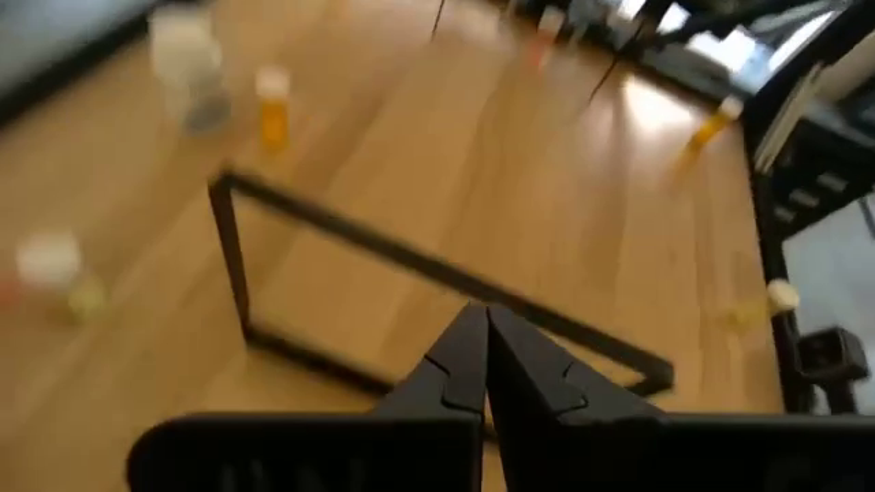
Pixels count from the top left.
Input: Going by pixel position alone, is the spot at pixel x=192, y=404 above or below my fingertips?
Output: In the image, the spot at pixel x=192, y=404 is below the fingertips.
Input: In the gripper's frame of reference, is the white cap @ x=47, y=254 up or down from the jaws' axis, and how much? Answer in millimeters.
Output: It's 31 millimeters down in the gripper's frame.
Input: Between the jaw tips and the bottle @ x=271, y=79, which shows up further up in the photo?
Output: In the photo, the bottle @ x=271, y=79 appears further up.
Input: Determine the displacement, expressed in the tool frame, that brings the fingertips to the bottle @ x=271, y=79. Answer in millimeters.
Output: It's 159 millimeters left, 64 millimeters up and 312 millimeters forward.
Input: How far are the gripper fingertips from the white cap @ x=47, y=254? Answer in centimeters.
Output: Roughly 26.9 centimeters.
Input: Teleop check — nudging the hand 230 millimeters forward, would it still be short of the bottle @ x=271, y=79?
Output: Yes
